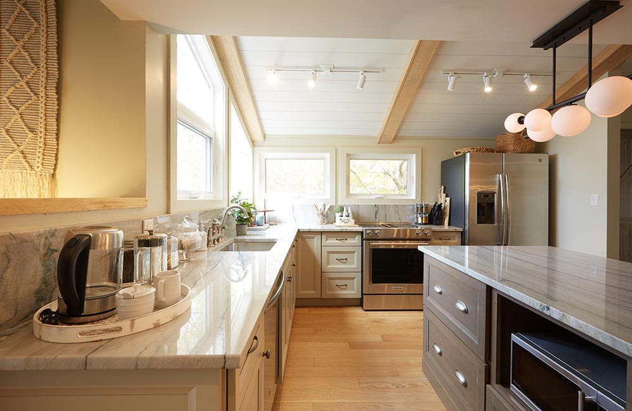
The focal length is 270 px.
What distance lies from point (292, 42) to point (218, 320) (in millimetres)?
2215

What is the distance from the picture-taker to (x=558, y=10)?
4.26 feet

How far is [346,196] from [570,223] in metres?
2.47

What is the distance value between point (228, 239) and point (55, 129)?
4.53ft

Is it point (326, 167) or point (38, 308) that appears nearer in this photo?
point (38, 308)

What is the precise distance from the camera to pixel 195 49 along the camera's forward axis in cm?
204

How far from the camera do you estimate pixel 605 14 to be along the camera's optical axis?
4.22ft

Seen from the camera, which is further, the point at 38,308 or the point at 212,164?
the point at 212,164

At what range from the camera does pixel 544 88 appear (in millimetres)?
2842

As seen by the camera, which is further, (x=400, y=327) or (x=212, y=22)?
(x=400, y=327)

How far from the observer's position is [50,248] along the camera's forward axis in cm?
84

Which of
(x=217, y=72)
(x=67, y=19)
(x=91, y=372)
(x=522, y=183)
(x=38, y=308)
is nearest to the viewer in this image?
(x=91, y=372)

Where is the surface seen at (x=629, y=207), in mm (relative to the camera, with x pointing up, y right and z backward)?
(-19, 3707, -3240)

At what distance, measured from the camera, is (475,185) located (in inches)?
119

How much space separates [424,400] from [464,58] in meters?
2.65

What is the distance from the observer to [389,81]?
8.79 ft

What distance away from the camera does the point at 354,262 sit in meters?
3.15

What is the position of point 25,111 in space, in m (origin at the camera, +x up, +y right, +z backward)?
(0.38, -1.18, -1.12)

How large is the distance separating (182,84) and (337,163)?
2.17 meters

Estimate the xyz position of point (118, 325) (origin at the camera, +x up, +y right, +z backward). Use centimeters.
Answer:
(-31, -51, -71)

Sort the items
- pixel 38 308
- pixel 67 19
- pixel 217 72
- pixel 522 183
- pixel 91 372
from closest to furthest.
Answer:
pixel 91 372 → pixel 38 308 → pixel 67 19 → pixel 217 72 → pixel 522 183

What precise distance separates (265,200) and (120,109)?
243 cm

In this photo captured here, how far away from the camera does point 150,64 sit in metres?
1.37
